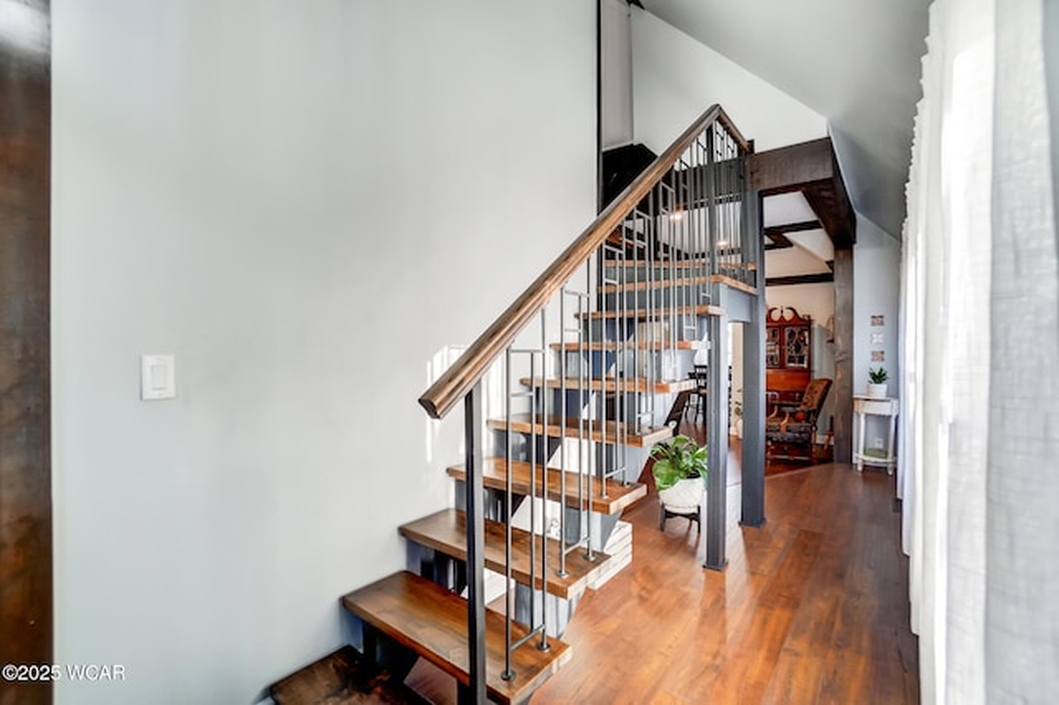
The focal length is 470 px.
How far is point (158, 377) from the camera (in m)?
1.318
